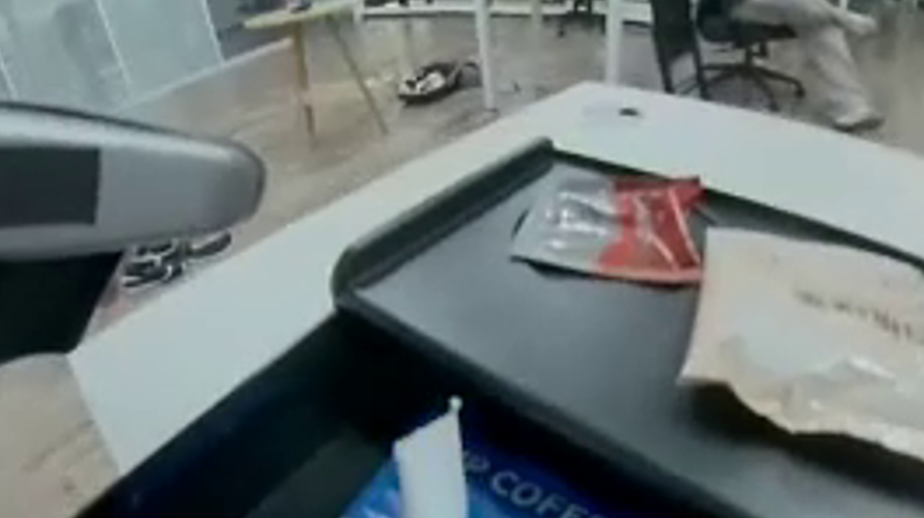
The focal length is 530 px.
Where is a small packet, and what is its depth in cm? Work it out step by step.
Position in the image: (631, 229)
Opposite edges: (516, 231), (694, 231)
Size in pixels = 694 - 516 = 178 px
Actual size: about 6.8 cm
Distance = focal length * actual size / size in pixels = 530 * 6.8 / 178 = 20.2 cm
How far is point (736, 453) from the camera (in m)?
0.120
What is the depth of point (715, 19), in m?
2.368
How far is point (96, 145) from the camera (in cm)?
10.4
